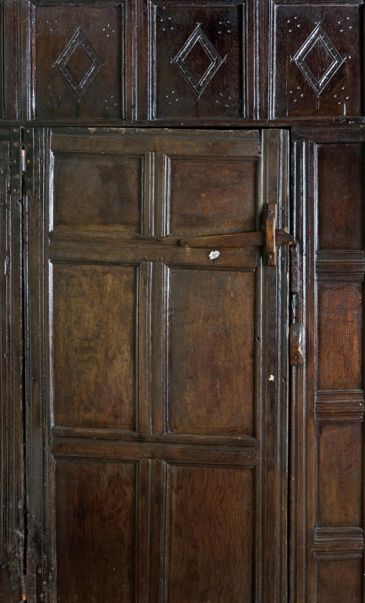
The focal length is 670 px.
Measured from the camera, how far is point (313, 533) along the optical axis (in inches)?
96.4

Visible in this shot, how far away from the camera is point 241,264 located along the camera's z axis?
235 cm

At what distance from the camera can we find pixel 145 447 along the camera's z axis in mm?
2399

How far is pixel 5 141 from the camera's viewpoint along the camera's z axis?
2.30 metres

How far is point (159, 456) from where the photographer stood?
7.88ft

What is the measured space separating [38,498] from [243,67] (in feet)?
5.56

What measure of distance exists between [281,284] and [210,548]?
96 centimetres

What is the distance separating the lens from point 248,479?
2427 mm

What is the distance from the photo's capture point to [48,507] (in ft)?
7.96

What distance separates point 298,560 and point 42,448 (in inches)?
38.6

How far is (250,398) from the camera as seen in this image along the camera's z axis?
2.40 metres

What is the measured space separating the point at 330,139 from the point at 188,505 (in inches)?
54.5

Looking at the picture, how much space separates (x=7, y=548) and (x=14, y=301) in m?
0.88

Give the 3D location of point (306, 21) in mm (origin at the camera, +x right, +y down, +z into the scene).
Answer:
(439, -987, 2304)

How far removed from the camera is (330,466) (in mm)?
2450

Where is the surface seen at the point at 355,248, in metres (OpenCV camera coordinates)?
(0.61, -0.19, 2.39)

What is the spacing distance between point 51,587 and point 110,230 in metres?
1.29

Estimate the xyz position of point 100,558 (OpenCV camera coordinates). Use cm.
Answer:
(-29, 91, 245)
